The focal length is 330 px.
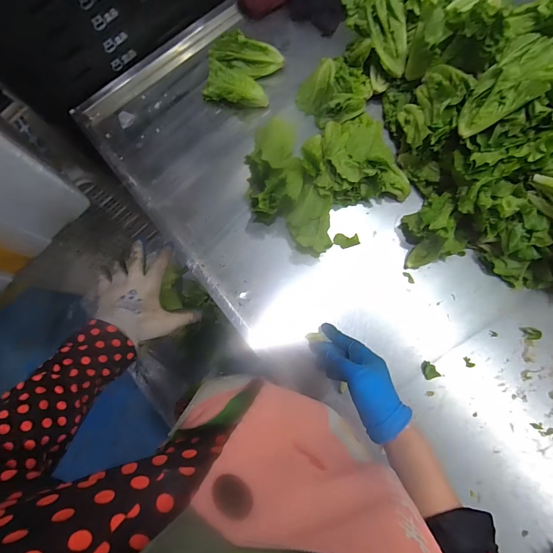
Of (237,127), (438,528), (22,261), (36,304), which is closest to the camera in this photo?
(438,528)

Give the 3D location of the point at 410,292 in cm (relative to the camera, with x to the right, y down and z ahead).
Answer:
(22.8, 2.7, 57.0)

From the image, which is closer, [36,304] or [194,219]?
[194,219]

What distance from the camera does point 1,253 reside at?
703 mm

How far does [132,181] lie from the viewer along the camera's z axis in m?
0.611

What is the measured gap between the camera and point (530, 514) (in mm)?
517

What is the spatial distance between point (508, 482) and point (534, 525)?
7.1 centimetres

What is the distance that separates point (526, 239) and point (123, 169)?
691 mm

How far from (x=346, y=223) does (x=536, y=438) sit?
452mm

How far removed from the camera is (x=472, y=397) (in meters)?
0.538

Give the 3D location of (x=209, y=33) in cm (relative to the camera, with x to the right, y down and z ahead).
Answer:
(-13.2, -48.2, 66.1)

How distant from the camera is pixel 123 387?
1.113 metres

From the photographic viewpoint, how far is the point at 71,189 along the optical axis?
72.6 centimetres

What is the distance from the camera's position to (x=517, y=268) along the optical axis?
53.3 cm

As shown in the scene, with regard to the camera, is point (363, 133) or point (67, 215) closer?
point (363, 133)

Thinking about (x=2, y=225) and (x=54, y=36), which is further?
(x=2, y=225)

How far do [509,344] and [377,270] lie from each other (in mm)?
242

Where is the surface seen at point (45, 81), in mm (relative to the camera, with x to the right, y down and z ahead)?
(-399, -338, 579)

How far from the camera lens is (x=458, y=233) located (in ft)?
1.843

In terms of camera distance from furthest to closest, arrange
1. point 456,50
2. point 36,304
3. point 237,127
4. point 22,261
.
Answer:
1. point 36,304
2. point 22,261
3. point 237,127
4. point 456,50

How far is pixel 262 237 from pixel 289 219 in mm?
69

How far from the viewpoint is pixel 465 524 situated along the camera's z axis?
33.4cm

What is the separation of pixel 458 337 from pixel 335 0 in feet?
2.164
